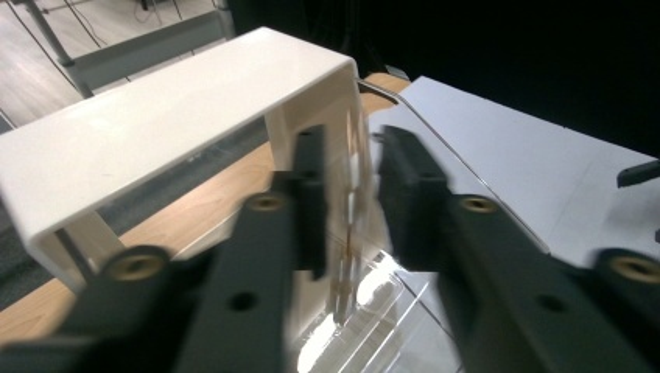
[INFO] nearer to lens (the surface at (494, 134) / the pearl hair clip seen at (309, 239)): can't see any pearl hair clip
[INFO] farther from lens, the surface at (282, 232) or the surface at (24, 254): surface at (24, 254)
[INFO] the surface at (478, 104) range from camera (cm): 56.6
